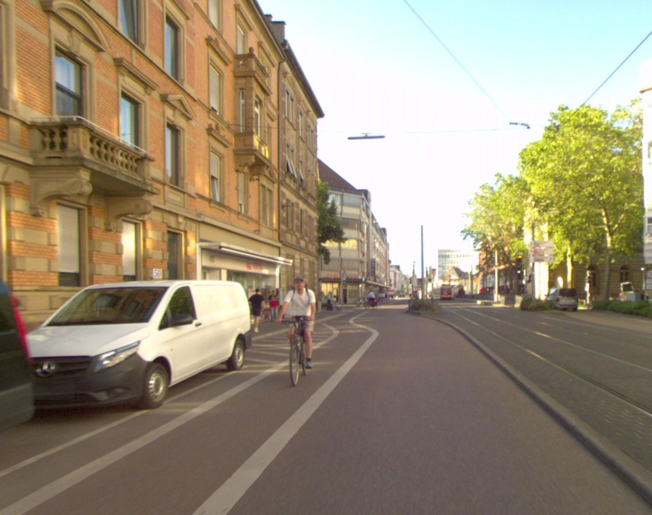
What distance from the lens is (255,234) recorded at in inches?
996

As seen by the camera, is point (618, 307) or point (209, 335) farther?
point (618, 307)

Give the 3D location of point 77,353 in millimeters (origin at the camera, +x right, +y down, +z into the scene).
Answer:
(-3058, 1261, 6655)

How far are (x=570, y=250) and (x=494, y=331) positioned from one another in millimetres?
35130

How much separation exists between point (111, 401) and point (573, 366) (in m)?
8.19

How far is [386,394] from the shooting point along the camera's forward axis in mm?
7579

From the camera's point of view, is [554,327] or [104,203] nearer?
[104,203]

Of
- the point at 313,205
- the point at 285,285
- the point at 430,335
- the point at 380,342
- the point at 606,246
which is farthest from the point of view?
the point at 606,246

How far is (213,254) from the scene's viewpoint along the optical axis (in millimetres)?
20520

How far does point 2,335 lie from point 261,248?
2115 cm

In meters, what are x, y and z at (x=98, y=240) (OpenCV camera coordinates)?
(-5.74, -0.38, 13.82)

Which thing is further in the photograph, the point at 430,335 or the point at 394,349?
the point at 430,335

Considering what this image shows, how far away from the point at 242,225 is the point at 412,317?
39.9ft

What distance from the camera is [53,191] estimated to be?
37.8 feet

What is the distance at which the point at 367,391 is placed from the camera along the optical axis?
788 centimetres

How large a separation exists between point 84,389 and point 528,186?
144 feet

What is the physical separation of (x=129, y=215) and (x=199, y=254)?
15.5ft

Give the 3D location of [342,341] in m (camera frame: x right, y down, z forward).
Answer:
(0.72, 2.91, 16.25)

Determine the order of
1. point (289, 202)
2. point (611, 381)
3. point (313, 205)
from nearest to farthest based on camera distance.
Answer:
point (611, 381) < point (289, 202) < point (313, 205)

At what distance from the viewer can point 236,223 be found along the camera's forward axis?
23.3 meters

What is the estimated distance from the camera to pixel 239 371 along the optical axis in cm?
1024

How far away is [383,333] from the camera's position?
19.0 m

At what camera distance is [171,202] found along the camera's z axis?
17.7 meters
